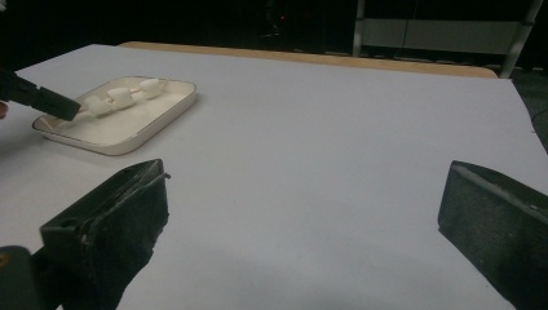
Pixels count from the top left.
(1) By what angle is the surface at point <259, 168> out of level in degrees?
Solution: ~0°
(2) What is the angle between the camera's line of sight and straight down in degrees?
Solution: ~52°
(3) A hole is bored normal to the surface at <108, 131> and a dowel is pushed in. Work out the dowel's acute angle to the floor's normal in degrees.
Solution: ~0°
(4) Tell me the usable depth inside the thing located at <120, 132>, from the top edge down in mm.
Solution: ~17 millimetres
